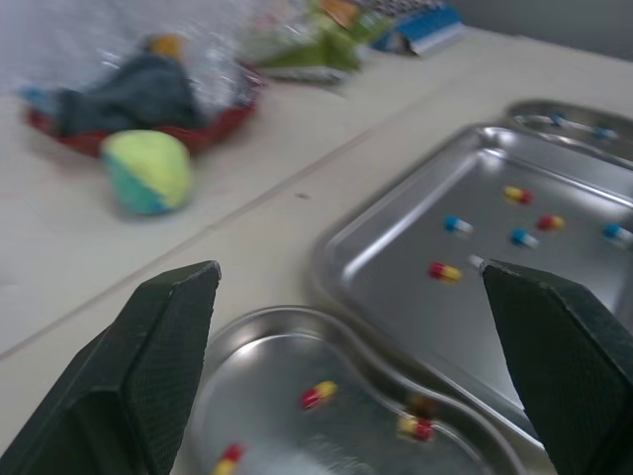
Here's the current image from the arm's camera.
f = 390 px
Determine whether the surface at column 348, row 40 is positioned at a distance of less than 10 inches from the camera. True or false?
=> False
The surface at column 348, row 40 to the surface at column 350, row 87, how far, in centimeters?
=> 6.6 centimeters
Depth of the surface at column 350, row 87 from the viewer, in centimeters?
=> 53.4 centimeters
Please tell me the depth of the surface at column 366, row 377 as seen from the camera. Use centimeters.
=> 22.0 centimeters
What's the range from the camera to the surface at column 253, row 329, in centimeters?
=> 23.3 centimeters
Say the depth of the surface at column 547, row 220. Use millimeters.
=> 330 millimeters
